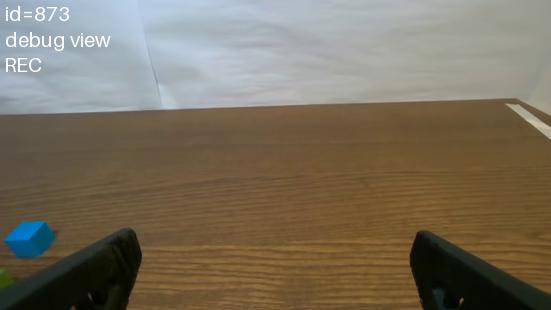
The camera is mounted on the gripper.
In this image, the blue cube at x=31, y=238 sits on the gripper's left.
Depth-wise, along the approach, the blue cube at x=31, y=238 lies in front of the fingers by 14.4 cm.
